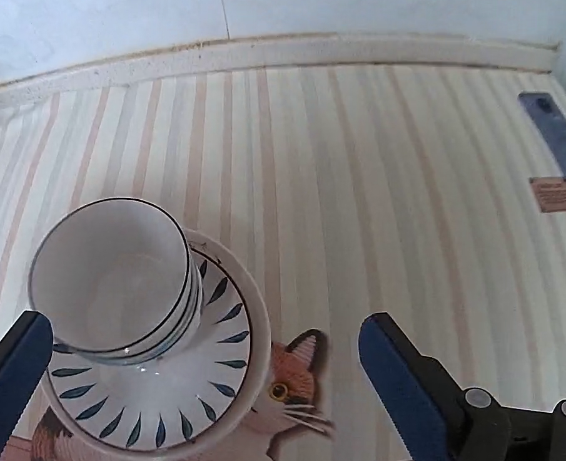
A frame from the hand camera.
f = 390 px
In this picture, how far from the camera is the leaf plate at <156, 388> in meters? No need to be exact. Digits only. 0.29
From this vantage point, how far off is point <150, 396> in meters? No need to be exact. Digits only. 0.28
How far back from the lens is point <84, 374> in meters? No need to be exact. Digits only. 0.28
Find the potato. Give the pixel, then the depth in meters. not in view
